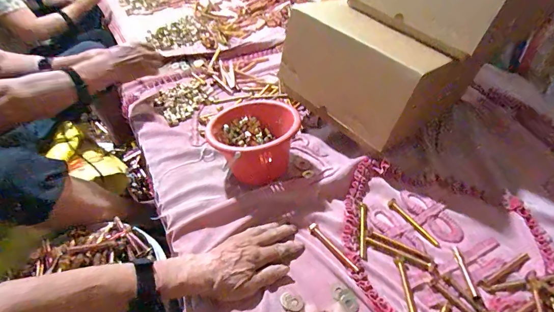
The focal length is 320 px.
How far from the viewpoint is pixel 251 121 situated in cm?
66.5

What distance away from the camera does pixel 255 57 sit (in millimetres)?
1022

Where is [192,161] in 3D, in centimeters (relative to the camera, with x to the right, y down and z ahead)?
(-18.1, 1.1, 68.0)

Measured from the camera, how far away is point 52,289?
0.336 m

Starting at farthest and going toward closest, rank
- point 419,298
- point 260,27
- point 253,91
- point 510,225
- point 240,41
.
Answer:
point 260,27, point 240,41, point 253,91, point 510,225, point 419,298

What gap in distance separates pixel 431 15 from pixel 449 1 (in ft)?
0.167

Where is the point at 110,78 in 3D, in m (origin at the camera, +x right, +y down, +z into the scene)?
(-0.406, -0.188, 0.772)

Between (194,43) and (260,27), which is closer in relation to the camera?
(194,43)

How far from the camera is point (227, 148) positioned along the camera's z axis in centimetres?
54.0

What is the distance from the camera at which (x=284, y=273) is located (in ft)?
1.571

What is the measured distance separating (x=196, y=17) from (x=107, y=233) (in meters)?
0.933

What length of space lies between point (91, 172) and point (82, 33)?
679 mm

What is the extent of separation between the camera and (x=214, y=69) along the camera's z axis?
927mm

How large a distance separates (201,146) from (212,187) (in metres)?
0.121

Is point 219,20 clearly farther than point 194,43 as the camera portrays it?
Yes

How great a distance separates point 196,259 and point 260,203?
15.4 centimetres

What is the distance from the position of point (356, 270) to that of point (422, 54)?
56.2 centimetres

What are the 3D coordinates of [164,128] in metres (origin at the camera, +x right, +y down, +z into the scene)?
(-0.276, -0.068, 0.776)

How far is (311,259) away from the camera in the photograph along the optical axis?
50.6 cm

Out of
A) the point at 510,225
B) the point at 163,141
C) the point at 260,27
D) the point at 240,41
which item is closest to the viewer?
the point at 510,225

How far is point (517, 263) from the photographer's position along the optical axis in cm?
49.1

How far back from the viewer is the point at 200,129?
763mm
